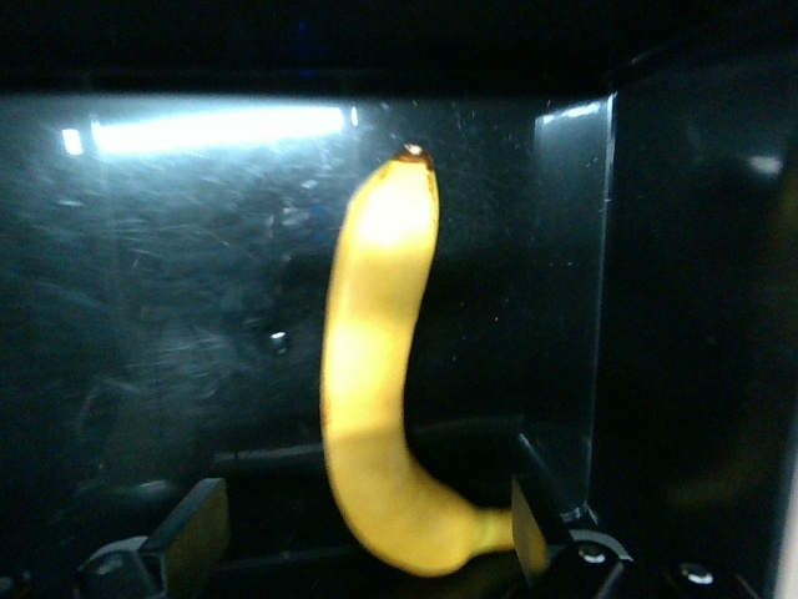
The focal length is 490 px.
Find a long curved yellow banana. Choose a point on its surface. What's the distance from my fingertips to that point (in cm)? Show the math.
Where the fingertips would meet: pixel (372, 487), depth: about 16.4 cm
Long curved yellow banana: pixel (374, 373), depth: about 18.4 cm
Ahead = object depth - fingertip depth = 18.4 - 16.4 = 2.0 cm
Right of the fingertips: about 0.0 cm
Down from the fingertips: about -3.6 cm
Distance = sqrt(ahead^2 + right^2 + down^2) = sqrt(2.0^2 + 0.0^2 + (-3.6)^2) = 4.1 cm
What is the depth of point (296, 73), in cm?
18.6
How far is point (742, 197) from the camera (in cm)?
15.7
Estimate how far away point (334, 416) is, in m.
0.188
